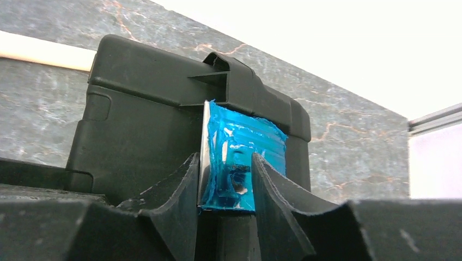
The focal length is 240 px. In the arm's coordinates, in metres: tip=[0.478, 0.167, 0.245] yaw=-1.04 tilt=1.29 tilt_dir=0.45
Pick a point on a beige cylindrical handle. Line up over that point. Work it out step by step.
Beige cylindrical handle: pixel (23, 48)
Going straight down, the gripper lands at: (227, 158)
Gap right in the image ~ -0.251 m
Gap up in the image ~ 0.198 m
Image right, in the arm's axes = (cos(yaw), sin(yaw)) = (cos(-1.04), sin(-1.04)) = (0.506, -0.862)
Image up, in the arm's axes = (-sin(yaw), cos(yaw)) = (0.862, 0.506)
Move = gap right * image right + gap up * image up = -0.251 * (0.506, -0.862) + 0.198 * (0.862, 0.506) = (0.044, 0.317) m
Target = tip + move = (0.478, 0.167) + (0.044, 0.317) = (0.522, 0.484) m
Distance to move = sqrt(0.044**2 + 0.317**2) = 0.320 m
Lined up to begin with (within 0.02 m)? 0.320 >= 0.02, so no
